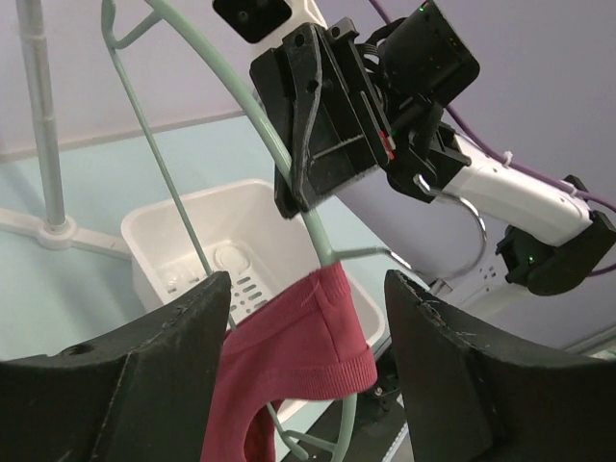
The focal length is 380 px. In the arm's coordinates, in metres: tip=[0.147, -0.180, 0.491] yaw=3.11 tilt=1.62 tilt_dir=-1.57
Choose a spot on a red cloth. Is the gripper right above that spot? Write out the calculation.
Red cloth: pixel (303, 346)
Going straight down, the gripper lands at: (227, 390)
Error right in the image ≈ 0.028 m
Error up in the image ≈ 0.009 m
Image right, in the arm's axes = (cos(yaw), sin(yaw)) = (cos(3.11), sin(3.11)) = (-1.000, 0.032)
Image up, in the arm's axes = (-sin(yaw), cos(yaw)) = (-0.032, -1.000)
Move = error right × image right + error up × image up = 0.028 × (-1.000, 0.032) + 0.009 × (-0.032, -1.000) = (-0.028, -0.008) m
Target = tip + move = (0.147, -0.180) + (-0.028, -0.008) = (0.119, -0.188) m
Distance to move = √((-0.028)² + (-0.008)²) = 0.029 m
Lined up (within 0.02 m)? 0.029 ≥ 0.02, so no
